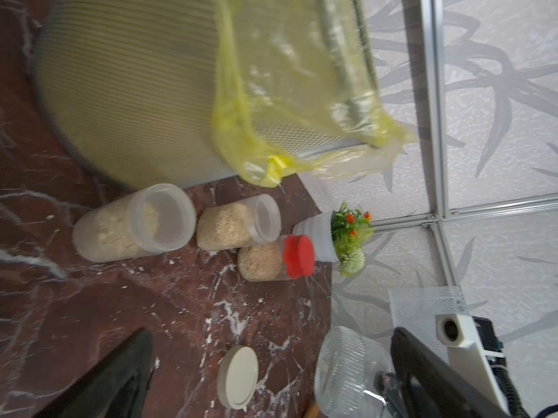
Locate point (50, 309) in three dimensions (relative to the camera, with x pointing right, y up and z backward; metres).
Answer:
(-0.208, -0.085, -0.209)

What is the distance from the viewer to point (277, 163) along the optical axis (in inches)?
7.51

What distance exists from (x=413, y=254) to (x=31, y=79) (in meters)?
0.968

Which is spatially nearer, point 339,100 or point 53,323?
point 339,100

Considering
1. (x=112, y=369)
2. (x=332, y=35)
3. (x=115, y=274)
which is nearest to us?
(x=112, y=369)

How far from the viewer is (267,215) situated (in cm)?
33.7

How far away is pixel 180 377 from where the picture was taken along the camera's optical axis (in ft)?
0.997

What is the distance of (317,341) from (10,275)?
0.662 m

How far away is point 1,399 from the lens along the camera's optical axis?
0.177 meters

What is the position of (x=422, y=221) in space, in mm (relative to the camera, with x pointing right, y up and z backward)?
(507, -40, -845)

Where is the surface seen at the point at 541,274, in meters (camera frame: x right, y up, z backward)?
(0.704, -0.165, -0.644)

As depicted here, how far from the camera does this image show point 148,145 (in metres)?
0.212

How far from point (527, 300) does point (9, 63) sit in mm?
1058

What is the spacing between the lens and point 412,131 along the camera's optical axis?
62.2 centimetres

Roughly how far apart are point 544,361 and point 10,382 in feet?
3.107

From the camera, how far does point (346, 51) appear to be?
0.105 m

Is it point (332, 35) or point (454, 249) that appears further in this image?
point (454, 249)

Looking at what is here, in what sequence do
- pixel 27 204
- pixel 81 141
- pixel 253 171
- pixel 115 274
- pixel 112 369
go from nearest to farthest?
pixel 112 369, pixel 253 171, pixel 27 204, pixel 81 141, pixel 115 274

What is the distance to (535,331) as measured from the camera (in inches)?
23.56

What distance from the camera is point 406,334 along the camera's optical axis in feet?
0.281

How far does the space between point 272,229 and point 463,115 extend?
0.560m

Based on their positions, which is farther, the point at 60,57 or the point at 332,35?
the point at 60,57

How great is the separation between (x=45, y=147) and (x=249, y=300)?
0.357 m
